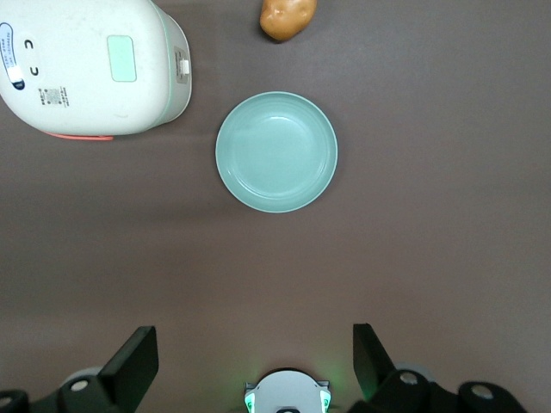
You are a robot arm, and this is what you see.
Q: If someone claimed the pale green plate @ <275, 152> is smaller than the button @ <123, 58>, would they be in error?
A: Yes
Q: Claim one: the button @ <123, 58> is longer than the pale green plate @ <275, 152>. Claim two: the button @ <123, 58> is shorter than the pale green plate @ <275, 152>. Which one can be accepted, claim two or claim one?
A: Claim two
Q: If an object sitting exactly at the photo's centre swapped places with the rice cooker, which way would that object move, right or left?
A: Left
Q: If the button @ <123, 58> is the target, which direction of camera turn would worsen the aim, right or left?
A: Right
